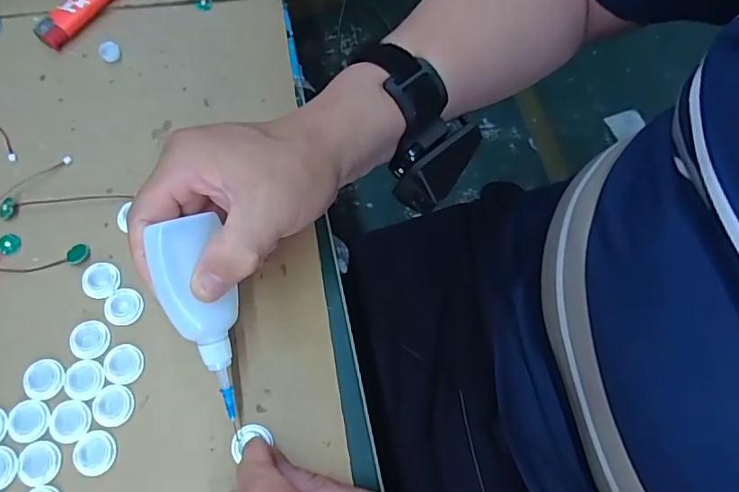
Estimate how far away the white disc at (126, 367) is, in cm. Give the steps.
Opposite edges: (123, 343), (123, 385)
Real size ≈ 2.4 cm
Size in pixels = 385 - 343 = 42 px
Focal length ≈ 500 px
Distance = focal length * real size / size in pixels = 500 * 2.4 / 42 = 28.6 cm
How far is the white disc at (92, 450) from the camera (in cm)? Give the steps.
Opposite edges: (94, 430), (94, 477)
Real size ≈ 2.6 cm
Size in pixels = 477 - 430 = 47 px
Distance = focal length * real size / size in pixels = 500 * 2.6 / 47 = 27.7 cm
